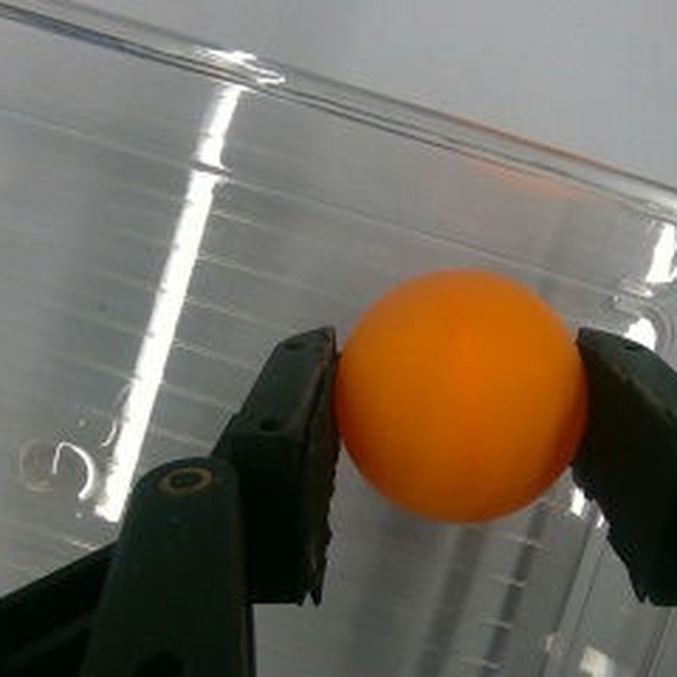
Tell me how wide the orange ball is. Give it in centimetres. about 3.6 cm
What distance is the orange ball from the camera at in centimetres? about 8.0 cm
